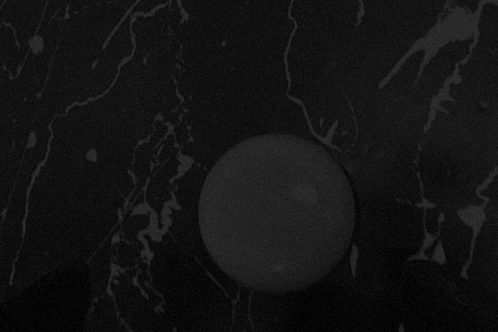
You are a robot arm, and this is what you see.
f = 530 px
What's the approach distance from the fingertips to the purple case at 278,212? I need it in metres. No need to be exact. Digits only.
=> 0.02
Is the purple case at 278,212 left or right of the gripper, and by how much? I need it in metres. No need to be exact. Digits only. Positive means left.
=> -0.01
